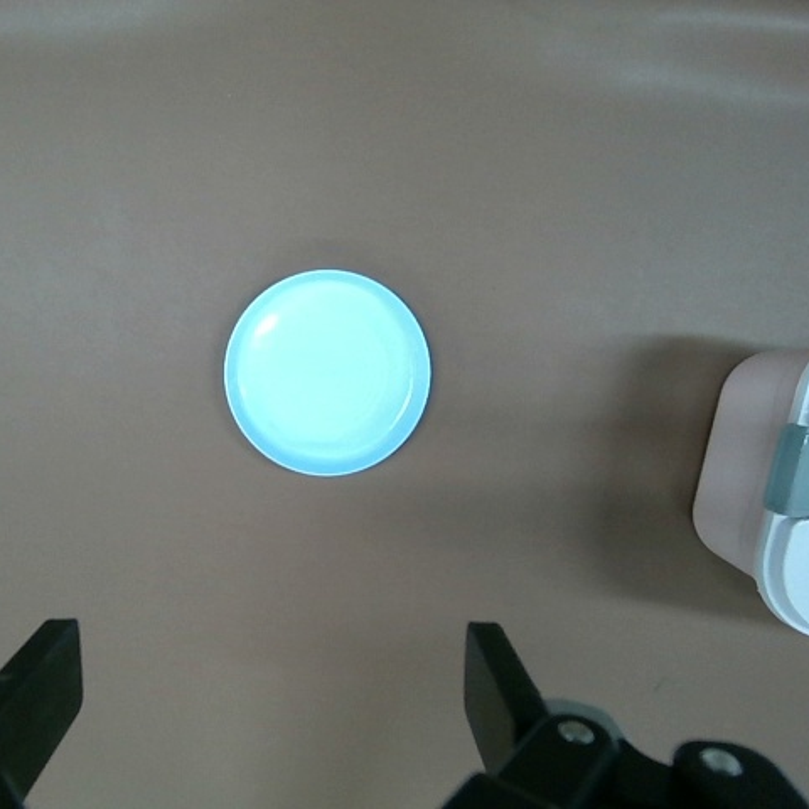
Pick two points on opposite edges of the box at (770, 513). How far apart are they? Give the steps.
Real size ≈ 21.0 cm
Endpoints: (770, 353), (770, 607)
Apparent size = 607 − 353 = 254 px
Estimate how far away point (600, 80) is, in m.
0.58
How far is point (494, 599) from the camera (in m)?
0.63
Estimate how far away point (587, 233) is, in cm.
59.3
